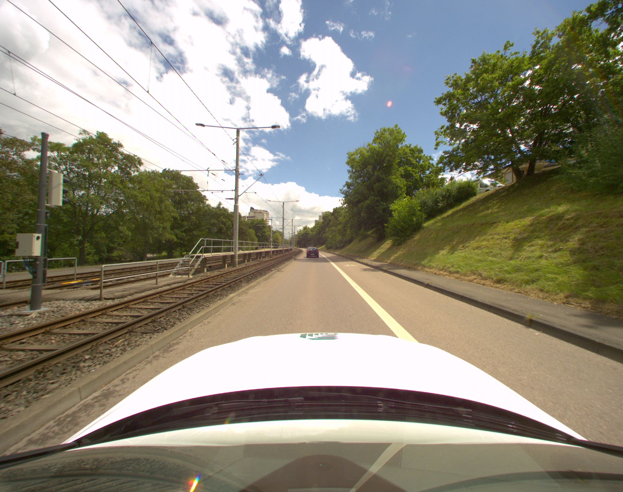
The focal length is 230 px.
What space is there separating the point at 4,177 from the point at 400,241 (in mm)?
25224

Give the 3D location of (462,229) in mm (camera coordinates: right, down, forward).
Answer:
(8646, -884, 13789)

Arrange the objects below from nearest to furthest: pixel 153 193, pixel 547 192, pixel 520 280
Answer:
pixel 520 280 → pixel 547 192 → pixel 153 193

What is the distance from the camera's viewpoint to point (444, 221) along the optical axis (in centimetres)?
1973

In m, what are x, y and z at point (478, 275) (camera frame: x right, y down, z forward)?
(5.85, 1.11, 8.38)

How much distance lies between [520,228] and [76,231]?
28.5 meters

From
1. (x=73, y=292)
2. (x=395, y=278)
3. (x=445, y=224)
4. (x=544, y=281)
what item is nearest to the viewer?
(x=544, y=281)

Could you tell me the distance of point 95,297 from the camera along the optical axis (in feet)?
21.5

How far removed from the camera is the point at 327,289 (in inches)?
324

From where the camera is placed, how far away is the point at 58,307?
572cm

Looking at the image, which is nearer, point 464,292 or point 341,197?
point 464,292

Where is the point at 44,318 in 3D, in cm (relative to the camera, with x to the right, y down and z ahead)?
(-584, 158, 501)

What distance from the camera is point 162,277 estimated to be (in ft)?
38.1

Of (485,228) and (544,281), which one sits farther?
(485,228)

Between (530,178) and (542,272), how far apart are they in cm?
1701

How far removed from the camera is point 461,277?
893 cm

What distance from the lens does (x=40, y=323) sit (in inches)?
189

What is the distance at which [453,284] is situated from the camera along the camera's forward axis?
26.0ft

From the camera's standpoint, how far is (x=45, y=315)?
5.27 meters

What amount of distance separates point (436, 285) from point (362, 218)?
22.8 meters

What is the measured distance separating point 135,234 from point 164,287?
20.0 meters

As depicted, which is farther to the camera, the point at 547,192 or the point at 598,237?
the point at 547,192

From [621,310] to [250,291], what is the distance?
8712 millimetres
